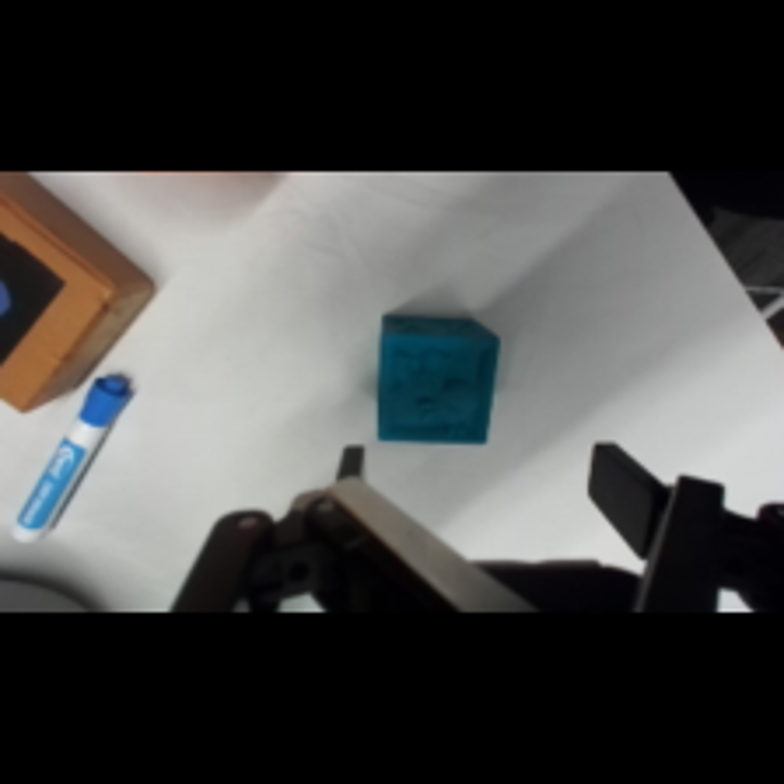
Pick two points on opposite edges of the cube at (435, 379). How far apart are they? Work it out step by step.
Actual span ~ 5.4 cm
Opposite edges: (379, 379), (495, 379)
Apparent span = 495 - 379 = 116 px
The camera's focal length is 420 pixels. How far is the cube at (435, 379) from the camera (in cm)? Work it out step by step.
Distance from the camera = focal length * actual span / apparent span = 420 * 5.4 / 116 = 19.6 cm
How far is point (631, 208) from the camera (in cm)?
22.9
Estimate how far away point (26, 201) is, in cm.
19.5
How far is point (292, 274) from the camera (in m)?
0.232
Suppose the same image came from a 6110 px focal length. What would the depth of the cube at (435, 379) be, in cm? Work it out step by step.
Distance from the camera = focal length * actual span / apparent span = 6110 * 5.4 / 116 = 284.4 cm
